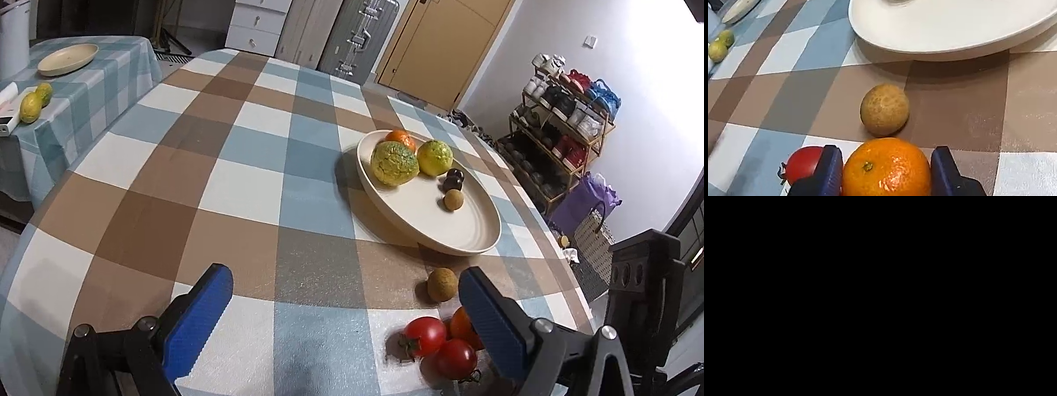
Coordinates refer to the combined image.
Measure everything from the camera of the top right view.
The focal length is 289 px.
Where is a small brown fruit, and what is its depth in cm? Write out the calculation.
Position in the image: (884, 110)
Opposite edges: (859, 110), (909, 110)
Size in the image = 909 - 859 = 50 px
Real size: about 2.8 cm
Distance from the camera = focal length * real size / size in the image = 289 * 2.8 / 50 = 16.2 cm
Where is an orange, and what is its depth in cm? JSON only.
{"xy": [887, 182], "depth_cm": 11.3}
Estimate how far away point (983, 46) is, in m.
0.143
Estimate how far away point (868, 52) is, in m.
0.231
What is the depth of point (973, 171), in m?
0.130
